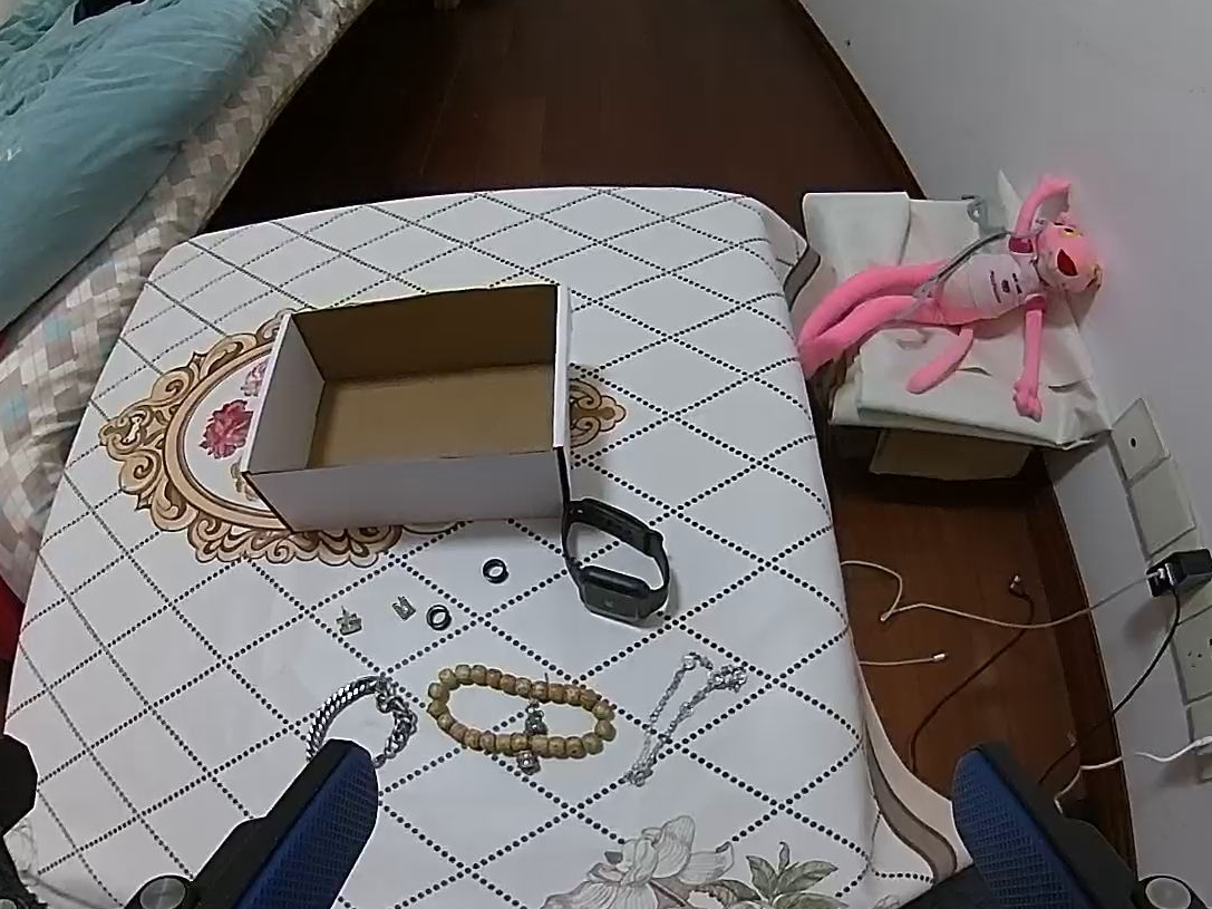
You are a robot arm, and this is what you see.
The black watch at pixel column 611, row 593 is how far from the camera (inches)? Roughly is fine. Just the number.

14

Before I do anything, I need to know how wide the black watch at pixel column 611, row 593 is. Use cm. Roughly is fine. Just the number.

6

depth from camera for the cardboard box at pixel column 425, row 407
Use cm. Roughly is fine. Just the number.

42

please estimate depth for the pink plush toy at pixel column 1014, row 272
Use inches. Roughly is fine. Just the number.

29

